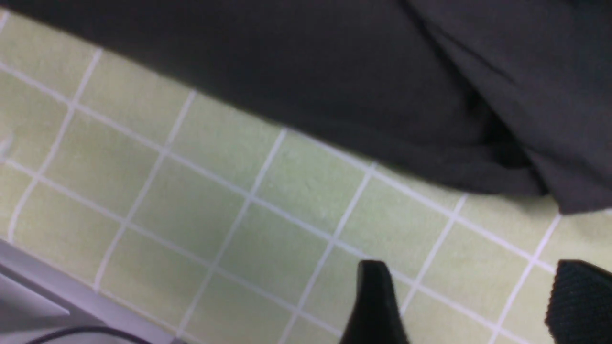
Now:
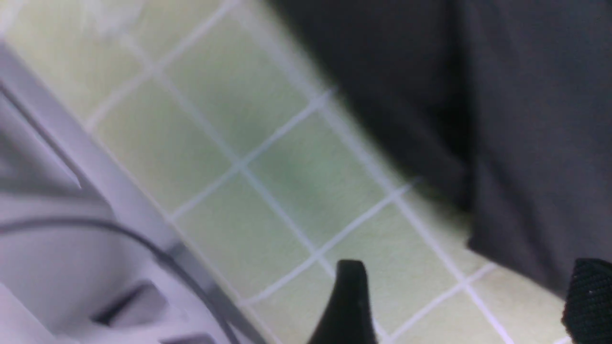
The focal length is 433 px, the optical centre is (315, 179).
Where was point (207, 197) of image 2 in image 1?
[120, 241]
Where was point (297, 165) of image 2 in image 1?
[178, 187]
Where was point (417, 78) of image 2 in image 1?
[239, 85]
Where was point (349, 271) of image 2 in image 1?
on the gripper
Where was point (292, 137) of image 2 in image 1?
[166, 168]
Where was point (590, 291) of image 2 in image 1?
on the gripper
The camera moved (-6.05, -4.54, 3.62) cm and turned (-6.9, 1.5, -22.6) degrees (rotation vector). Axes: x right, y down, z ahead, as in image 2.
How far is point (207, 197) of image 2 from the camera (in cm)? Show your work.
Same point in image 1: (120, 241)
Lens distortion: small
Corrected for the turn = (120, 241) rotated by (6.9, -1.5, 22.6) degrees = (107, 108)
Disparity in x = 107 − 207 = -100 px
Pixels from centre = 107 − 315 = -208 px
Depth = (focal length × move right − pixels from centre × move ahead) ÷ disparity = (433 × (-6.05) − (-208) × 3.62) ÷ (-100) = (-2619.65 − (-752.96)) ÷ (-100) = -1866.69 ÷ (-100) = 18.7 cm
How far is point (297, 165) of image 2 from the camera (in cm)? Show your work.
Same point in image 1: (178, 187)
Lens distortion: small
Corrected for the turn = (178, 187) rotated by (6.9, -1.5, 22.6) degrees = (182, 79)
Disparity in x = 182 − 297 = -115 px
Pixels from centre = 182 − 315 = -133 px
Depth = (focal length × move right − pixels from centre × move ahead) ÷ disparity = (433 × (-6.05) − (-133) × 3.62) ÷ (-115) = (-2619.65 − (-481.46)) ÷ (-115) = -2138.19 ÷ (-115) = 18.6 cm
